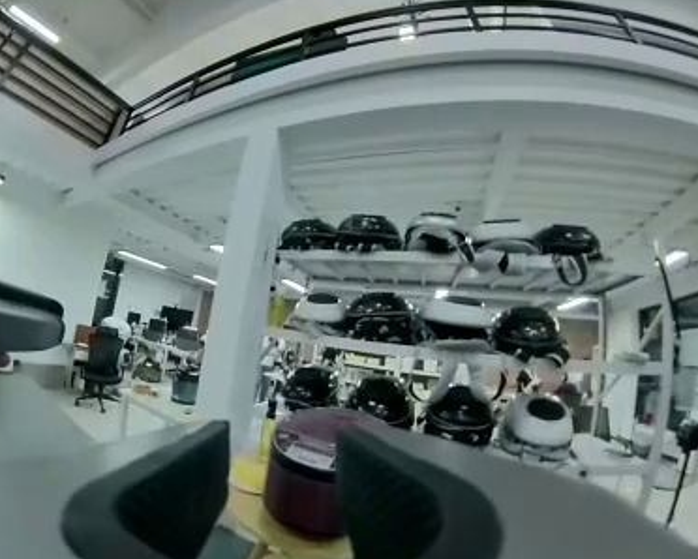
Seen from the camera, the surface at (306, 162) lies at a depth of 2.36m.
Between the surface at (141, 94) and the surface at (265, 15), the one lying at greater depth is the surface at (141, 94).
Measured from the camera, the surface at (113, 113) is 2.50m away.
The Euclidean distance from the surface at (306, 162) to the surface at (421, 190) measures 1.09m.
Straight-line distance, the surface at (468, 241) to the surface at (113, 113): 4.14m.
